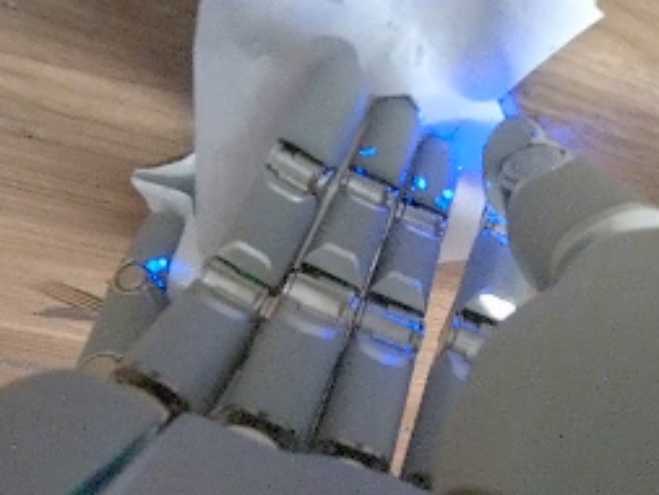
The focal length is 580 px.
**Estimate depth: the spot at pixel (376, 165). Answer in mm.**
130 mm

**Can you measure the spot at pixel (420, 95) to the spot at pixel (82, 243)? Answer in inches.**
7.8 in

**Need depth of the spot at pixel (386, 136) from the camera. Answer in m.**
0.134 m

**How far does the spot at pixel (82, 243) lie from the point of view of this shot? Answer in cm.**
28.4 cm

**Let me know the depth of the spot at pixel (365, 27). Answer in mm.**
141 mm

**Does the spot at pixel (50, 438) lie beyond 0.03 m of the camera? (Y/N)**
Y

